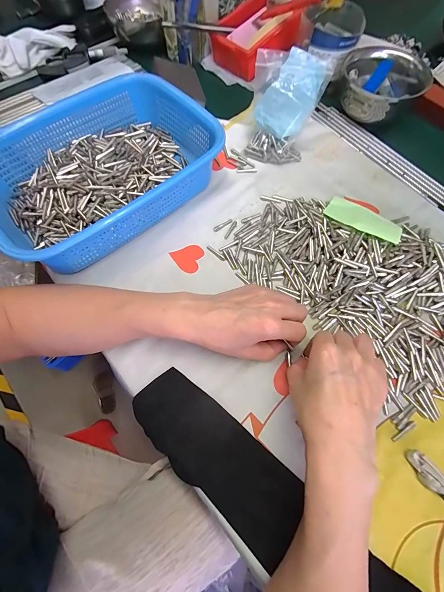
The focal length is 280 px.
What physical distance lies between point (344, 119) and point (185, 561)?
63.7cm

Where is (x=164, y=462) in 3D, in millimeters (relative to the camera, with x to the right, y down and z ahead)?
(-83, 242, 412)

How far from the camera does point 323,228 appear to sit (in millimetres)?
352

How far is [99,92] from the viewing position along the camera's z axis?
15.13 inches

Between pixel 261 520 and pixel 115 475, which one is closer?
pixel 261 520

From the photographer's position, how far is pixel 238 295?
0.909 feet

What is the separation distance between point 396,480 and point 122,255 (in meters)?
0.37

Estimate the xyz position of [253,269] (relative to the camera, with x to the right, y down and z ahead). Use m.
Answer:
(0.038, -0.032, 0.348)

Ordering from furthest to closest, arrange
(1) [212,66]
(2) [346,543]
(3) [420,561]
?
(1) [212,66]
(3) [420,561]
(2) [346,543]

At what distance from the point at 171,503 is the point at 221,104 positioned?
723 millimetres

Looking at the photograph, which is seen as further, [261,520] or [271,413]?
[271,413]

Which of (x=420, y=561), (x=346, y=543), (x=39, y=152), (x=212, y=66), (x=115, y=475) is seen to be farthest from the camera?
(x=212, y=66)

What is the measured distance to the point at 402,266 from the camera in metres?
0.34

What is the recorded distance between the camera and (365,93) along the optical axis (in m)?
0.41

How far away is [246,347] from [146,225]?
20.3cm

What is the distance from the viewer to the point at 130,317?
0.27 m

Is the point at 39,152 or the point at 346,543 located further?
the point at 39,152

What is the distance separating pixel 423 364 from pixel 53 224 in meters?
0.46

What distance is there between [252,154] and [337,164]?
12.7 cm

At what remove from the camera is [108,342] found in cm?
29.1

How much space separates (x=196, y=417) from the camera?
0.28 m

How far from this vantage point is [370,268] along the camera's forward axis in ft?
1.09

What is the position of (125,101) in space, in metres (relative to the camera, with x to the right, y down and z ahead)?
(-0.141, -0.284, 0.415)
